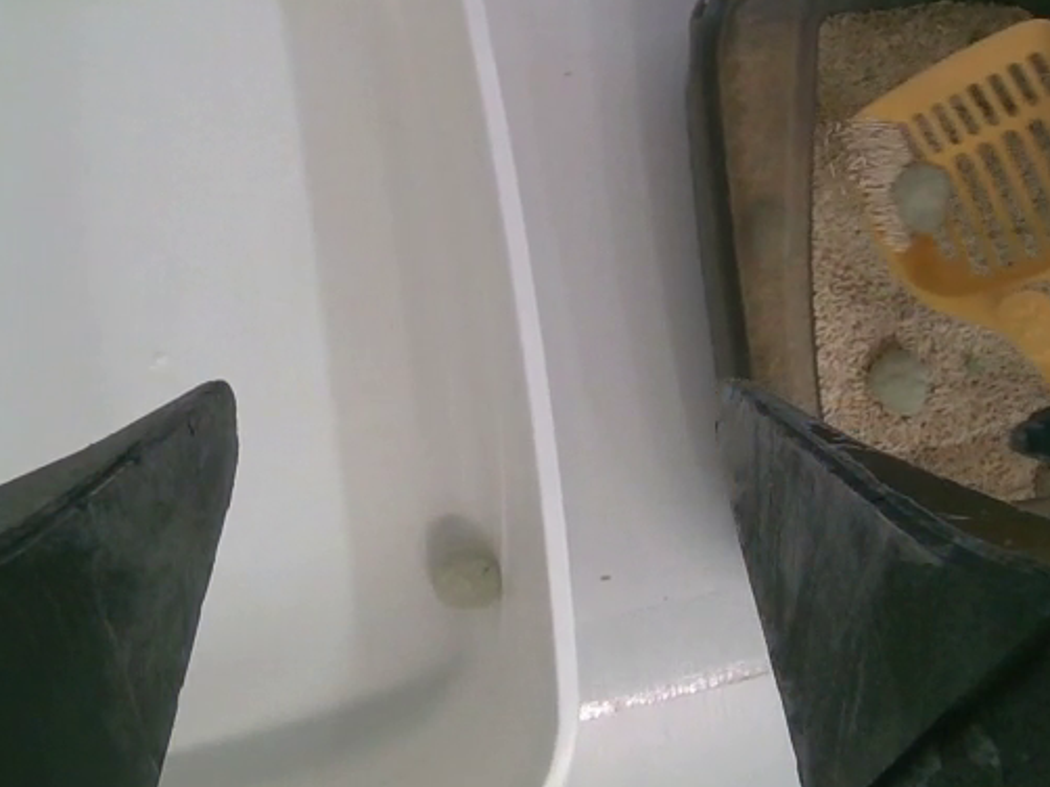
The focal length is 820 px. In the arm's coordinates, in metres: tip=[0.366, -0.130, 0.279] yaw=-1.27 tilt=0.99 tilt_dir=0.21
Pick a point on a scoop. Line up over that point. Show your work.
Scoop: at (1013, 116)
Spot straight below the gripper: (406, 393)
Offset right in the image ≈ 0.254 m
Offset up in the image ≈ 0.118 m
Image right, in the arm's axes = (cos(yaw), sin(yaw)) = (cos(-1.27), sin(-1.27)) = (0.296, -0.955)
Image up, in the arm's axes = (-sin(yaw), cos(yaw)) = (0.955, 0.296)
Move = offset right × image right + offset up × image up = 0.254 × (0.296, -0.955) + 0.118 × (0.955, 0.296) = (0.188, -0.208) m
Target = tip + move = (0.366, -0.130) + (0.188, -0.208) = (0.554, -0.338) m
Length of the move = √(0.188² + (-0.208)²) = 0.280 m
Already lined up (within 0.02 m)? 0.280 ≥ 0.02, so no
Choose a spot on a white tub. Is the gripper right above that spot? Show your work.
White tub: at (157, 105)
Spot straight below the gripper: (406, 393)
Offset right in the image ≈ -0.124 m
Offset up in the image ≈ 0.141 m
Image right, in the arm's axes = (cos(yaw), sin(yaw)) = (cos(-1.27), sin(-1.27)) = (0.296, -0.955)
Image up, in the arm's axes = (-sin(yaw), cos(yaw)) = (0.955, 0.296)
Move = offset right × image right + offset up × image up = -0.124 × (0.296, -0.955) + 0.141 × (0.955, 0.296) = (0.098, 0.160) m
Target = tip + move = (0.366, -0.130) + (0.098, 0.160) = (0.464, 0.030) m
Length of the move = √(0.098² + 0.160²) = 0.188 m
Lined up (within 0.02 m)? 0.188 ≥ 0.02, so no
